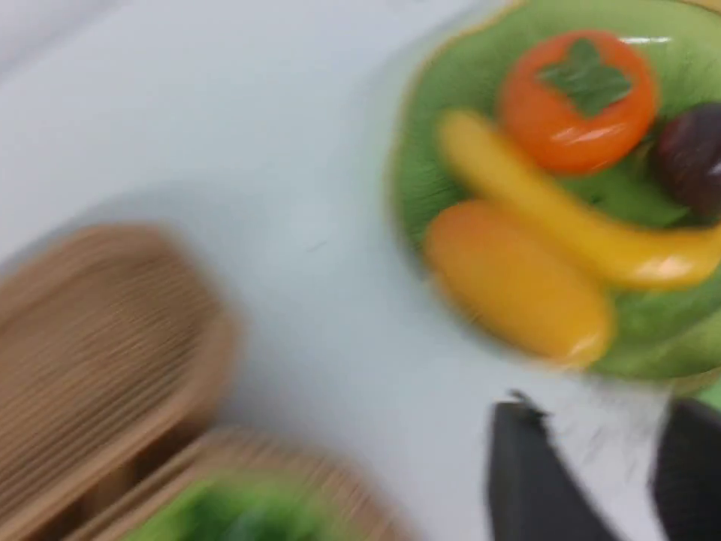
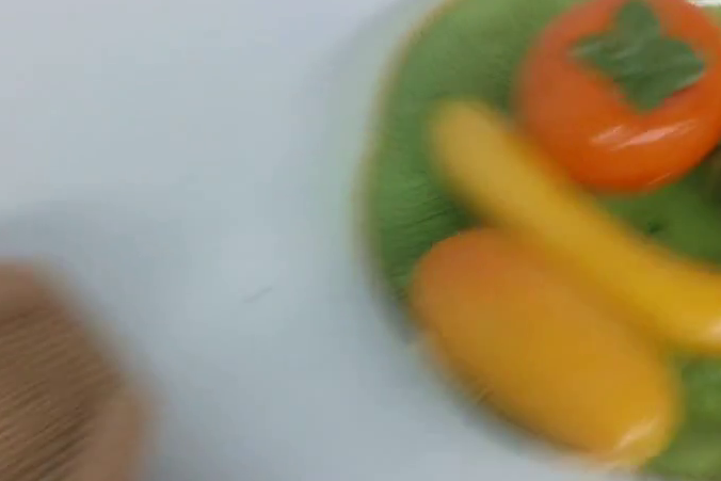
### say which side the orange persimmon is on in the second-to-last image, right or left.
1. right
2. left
1

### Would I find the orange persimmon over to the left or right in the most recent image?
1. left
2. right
2

